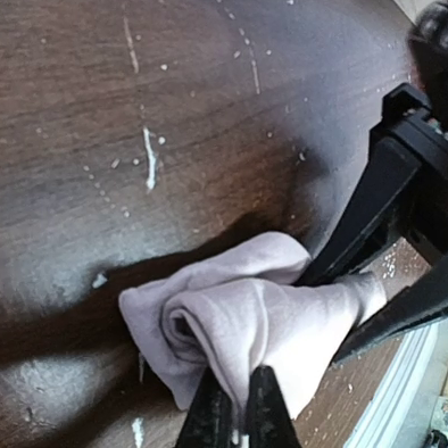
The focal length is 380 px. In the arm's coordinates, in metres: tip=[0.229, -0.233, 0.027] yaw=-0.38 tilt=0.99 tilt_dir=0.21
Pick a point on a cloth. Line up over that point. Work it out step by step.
Cloth: pixel (229, 314)
Going straight down, the gripper lands at: (181, 360)
Error right in the picture ~ -0.009 m (measured in the arm's xy plane; from this camera angle, the point appears right of the landing spot)
Error up in the picture ~ 0.022 m
Picture right, in the arm's axes = (cos(yaw), sin(yaw)) = (cos(-0.38), sin(-0.38)) = (0.929, -0.371)
Picture up, in the arm's axes = (-sin(yaw), cos(yaw)) = (0.371, 0.929)
Move = error right * picture right + error up * picture up = -0.009 * (0.929, -0.371) + 0.022 * (0.371, 0.929) = (0.000, 0.024) m
Goal = tip + move = (0.229, -0.233) + (0.000, 0.024) = (0.229, -0.209) m
Length of the move = sqrt(0.000**2 + 0.024**2) = 0.024 m
Lined up before the move (within 0.02 m)? 0.024 >= 0.02, so no
